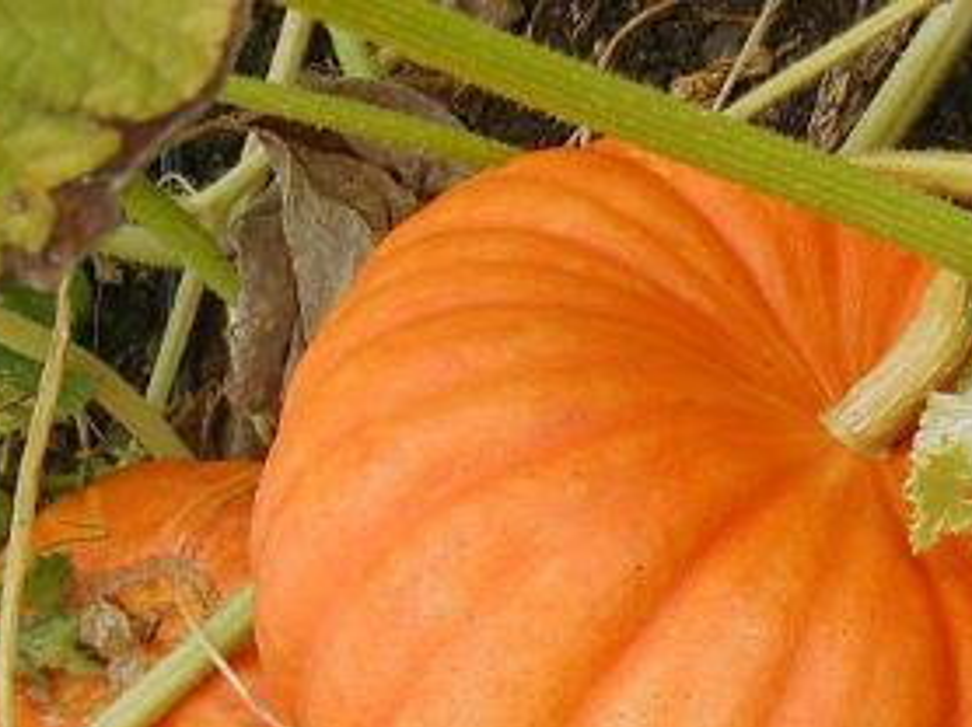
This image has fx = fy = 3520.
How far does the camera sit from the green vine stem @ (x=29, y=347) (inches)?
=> about 47.8 inches
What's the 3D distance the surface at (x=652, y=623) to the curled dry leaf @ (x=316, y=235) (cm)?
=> about 26.8 centimetres
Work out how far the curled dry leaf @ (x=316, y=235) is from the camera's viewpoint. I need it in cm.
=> about 123.5 centimetres
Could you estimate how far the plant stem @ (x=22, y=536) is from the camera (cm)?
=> about 115.3 centimetres
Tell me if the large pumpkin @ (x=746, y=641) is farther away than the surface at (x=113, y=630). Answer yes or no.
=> no
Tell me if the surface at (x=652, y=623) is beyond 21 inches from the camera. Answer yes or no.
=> yes
